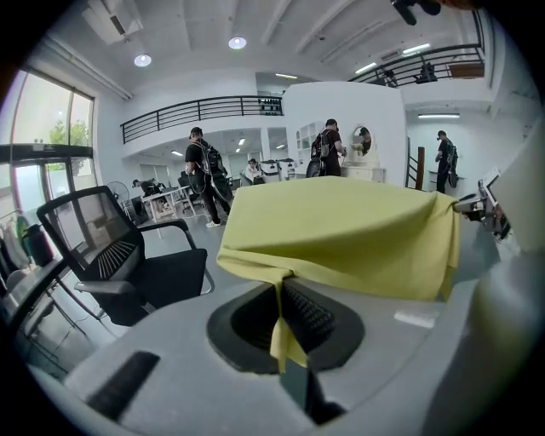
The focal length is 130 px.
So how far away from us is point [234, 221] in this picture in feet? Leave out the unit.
0.9
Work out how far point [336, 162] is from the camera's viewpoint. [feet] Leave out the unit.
6.5
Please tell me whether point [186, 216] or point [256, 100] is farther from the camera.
point [256, 100]
